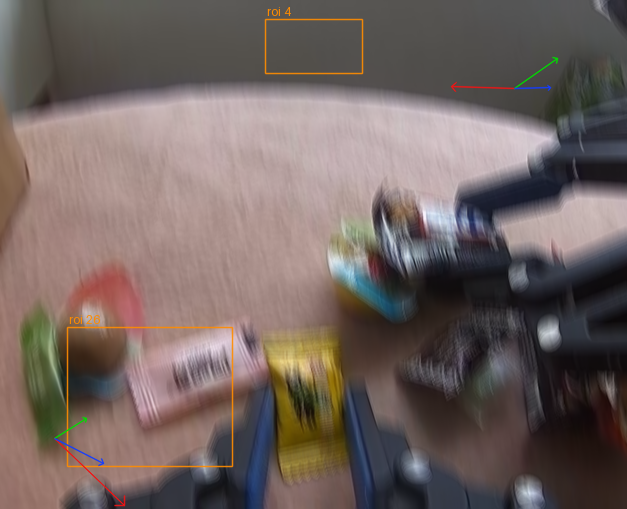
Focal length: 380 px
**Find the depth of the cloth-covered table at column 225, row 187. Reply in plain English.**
The cloth-covered table at column 225, row 187 lies at roughly 17.8 cm from the camera.

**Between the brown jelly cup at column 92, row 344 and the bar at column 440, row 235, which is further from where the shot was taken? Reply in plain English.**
Between the brown jelly cup at column 92, row 344 and the bar at column 440, row 235, the one that lies farther from the camera is the bar.

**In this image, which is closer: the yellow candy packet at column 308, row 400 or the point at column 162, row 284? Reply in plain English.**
In this photo, of the yellow candy packet at column 308, row 400 and the point at column 162, row 284, the one closer to the camera is the yellow candy packet at column 308, row 400.

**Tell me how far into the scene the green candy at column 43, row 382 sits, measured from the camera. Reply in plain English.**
The green candy at column 43, row 382 is at a depth of 9.7 cm.

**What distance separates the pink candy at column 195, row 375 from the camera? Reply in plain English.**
The distance from the camera to the pink candy at column 195, row 375 is 11.6 cm.

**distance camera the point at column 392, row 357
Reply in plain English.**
The point at column 392, row 357 sits 13.5 cm from the camera.

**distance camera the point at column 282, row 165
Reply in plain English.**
Along the camera's viewing axis, the point at column 282, row 165 is 19.3 cm out.

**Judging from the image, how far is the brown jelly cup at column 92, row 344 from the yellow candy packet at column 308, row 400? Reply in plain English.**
The estimated distance from the yellow candy packet at column 308, row 400 to the brown jelly cup at column 92, row 344 is 7.5 cm.

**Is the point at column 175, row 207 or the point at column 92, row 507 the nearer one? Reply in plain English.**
Of the point at column 175, row 207 and the point at column 92, row 507, the camera is closer to the point at column 92, row 507.

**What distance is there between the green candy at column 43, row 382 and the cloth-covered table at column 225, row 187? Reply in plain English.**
The distance of the green candy at column 43, row 382 from the cloth-covered table at column 225, row 187 is about 12.0 cm.

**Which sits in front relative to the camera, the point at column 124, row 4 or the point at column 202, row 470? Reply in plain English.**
Comparing the point at column 124, row 4 and the point at column 202, row 470, the smaller distance from the camera belongs to the point at column 202, row 470.

